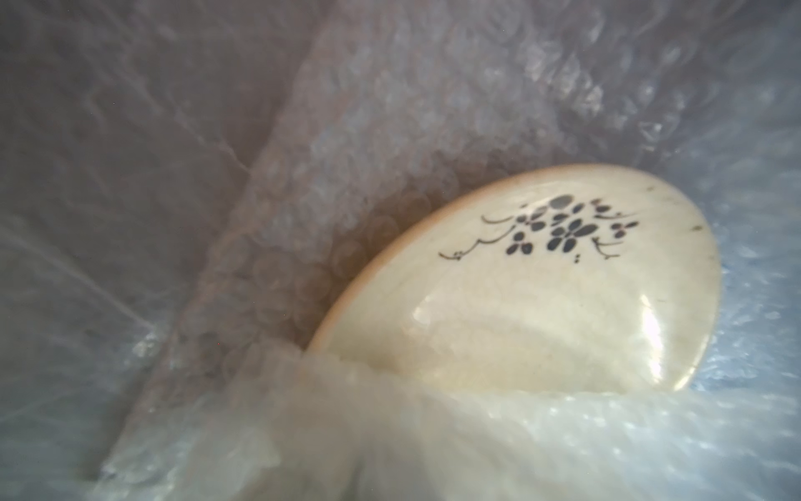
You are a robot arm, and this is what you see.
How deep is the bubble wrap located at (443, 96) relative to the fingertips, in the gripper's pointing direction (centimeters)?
2.0 centimeters
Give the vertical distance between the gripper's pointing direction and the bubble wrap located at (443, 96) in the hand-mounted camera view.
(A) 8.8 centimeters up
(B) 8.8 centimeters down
A
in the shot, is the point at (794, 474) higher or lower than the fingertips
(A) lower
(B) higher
A
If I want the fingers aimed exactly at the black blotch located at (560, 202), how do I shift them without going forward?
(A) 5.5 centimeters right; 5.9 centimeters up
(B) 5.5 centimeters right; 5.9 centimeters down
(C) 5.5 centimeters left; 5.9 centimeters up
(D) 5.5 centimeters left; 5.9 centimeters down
A
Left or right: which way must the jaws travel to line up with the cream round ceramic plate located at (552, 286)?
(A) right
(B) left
A
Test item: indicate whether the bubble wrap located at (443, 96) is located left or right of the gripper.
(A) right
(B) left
A
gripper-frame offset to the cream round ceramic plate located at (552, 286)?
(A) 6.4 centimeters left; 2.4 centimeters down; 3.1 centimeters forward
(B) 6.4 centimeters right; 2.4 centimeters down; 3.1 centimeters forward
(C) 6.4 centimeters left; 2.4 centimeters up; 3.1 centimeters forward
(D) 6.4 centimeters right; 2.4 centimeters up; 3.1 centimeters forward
D
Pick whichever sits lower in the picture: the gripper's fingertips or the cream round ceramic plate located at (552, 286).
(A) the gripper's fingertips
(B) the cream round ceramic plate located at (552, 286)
A
